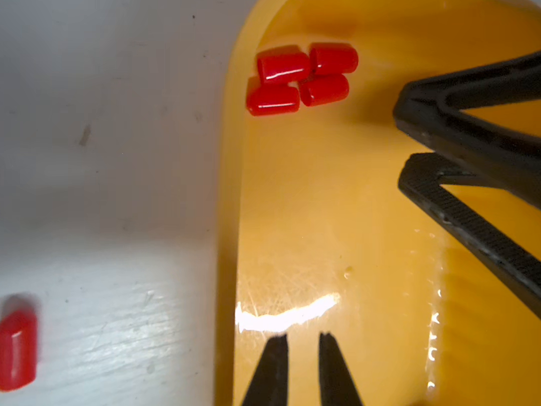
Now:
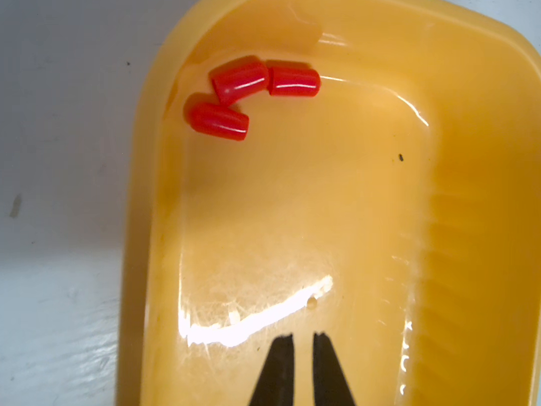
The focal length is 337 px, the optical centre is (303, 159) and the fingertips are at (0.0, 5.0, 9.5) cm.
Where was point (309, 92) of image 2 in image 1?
[348, 70]
